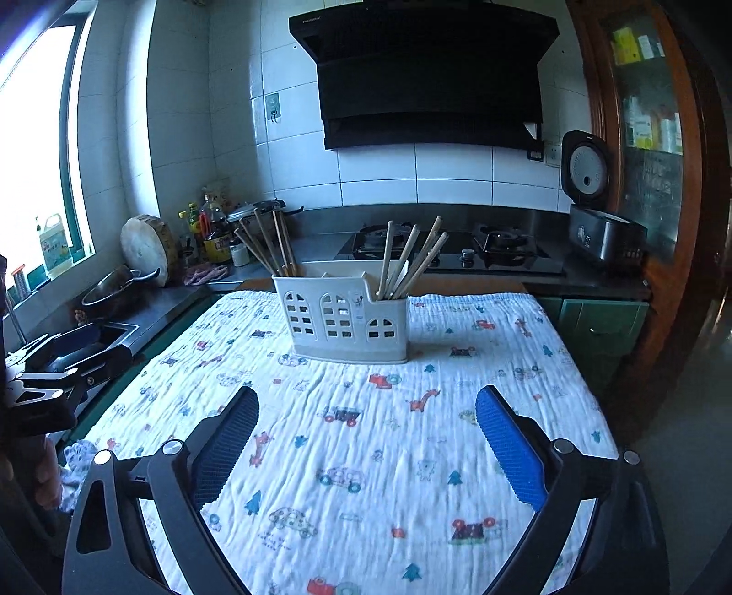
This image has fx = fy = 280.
Input: Is the spot at pixel (427, 348) out past 60 cm from the camera? Reply YES or NO.
Output: NO
Input: Which has more distance from the camera: the spot at pixel (352, 186) or the spot at pixel (319, 503)?
Output: the spot at pixel (352, 186)
Input: Order the spot at pixel (293, 375) and the spot at pixel (487, 460) by distance to the camera: which is closest?
Output: the spot at pixel (487, 460)
Input: Now find how far the spot at pixel (352, 186) is from the spot at pixel (432, 197). (Unit: cm)
Output: approx. 34.4 cm
Input: the camera and the spot at pixel (402, 112) less than 36 cm apart? Reply YES or NO.
Output: NO
Input: Need depth of the spot at pixel (432, 197) from the camera. (Unit: cm)
Output: approx. 110.8 cm
